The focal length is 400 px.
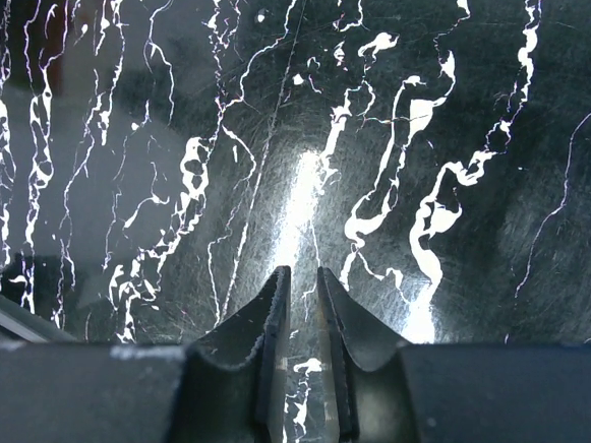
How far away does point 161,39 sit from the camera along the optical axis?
290mm

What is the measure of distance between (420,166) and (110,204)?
242mm

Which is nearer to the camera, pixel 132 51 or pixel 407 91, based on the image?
pixel 407 91

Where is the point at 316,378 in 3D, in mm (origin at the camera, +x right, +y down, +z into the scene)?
(15, 107, 269)

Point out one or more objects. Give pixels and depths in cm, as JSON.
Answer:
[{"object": "black marbled table", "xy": [434, 99], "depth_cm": 22.4}]

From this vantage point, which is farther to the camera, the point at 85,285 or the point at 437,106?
the point at 85,285

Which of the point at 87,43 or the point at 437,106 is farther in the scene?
the point at 87,43

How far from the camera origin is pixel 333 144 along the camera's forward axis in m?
0.25

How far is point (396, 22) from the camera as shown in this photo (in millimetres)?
227

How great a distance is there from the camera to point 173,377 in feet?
0.11

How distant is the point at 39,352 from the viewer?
0.04 metres

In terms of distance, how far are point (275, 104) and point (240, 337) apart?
0.20m

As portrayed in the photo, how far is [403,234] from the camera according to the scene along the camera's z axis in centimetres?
23.8

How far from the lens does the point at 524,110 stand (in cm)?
20.7

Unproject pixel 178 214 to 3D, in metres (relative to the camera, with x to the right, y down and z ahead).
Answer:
(-0.087, -0.005, 0.300)

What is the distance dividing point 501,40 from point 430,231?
10.9cm

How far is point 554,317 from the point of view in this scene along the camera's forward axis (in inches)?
8.30

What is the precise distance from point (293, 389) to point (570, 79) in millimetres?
250
